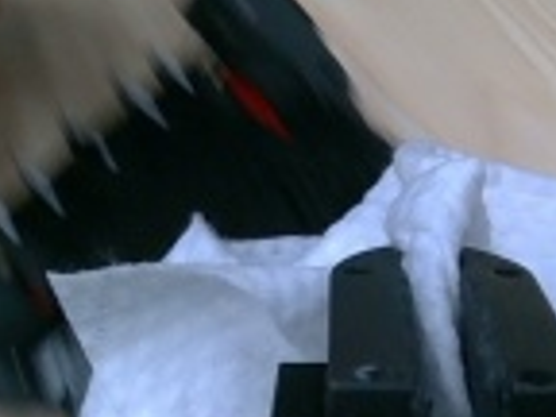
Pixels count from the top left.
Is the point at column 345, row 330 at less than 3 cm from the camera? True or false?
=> False
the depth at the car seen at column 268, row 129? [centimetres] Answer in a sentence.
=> The z-distance from the camera to the car seen at column 268, row 129 is 15.3 cm.
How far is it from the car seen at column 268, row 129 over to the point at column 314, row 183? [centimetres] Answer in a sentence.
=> The direct distance between the car seen at column 268, row 129 and the point at column 314, row 183 works out to 1.4 cm.
